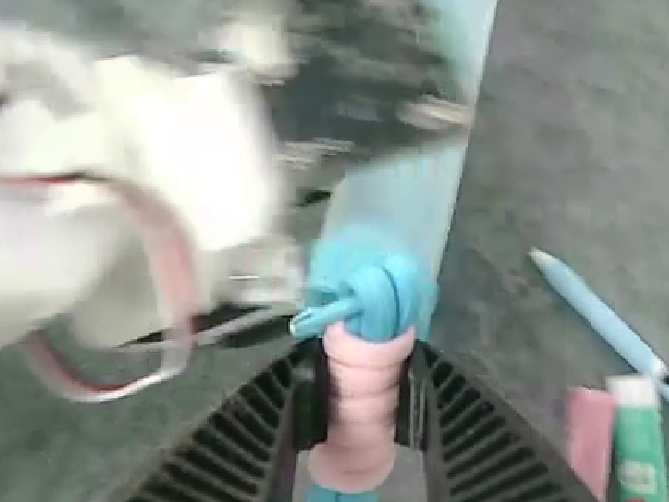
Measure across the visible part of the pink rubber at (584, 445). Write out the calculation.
Physical size ≈ 1.8 cm
Edge pixels: (566, 445), (611, 445)
Size in the image = 611 - 566 = 45 px
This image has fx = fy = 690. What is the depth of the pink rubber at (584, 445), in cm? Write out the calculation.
Depth = focal length · physical size / size in the image = 690 · 1.8 / 45 = 27.6 cm
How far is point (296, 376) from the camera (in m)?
0.118
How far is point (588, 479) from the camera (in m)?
0.275
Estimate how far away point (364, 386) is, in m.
0.126
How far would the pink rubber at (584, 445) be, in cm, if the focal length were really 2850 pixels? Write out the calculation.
Depth = focal length · physical size / size in the image = 2850 · 1.8 / 45 = 114.0 cm
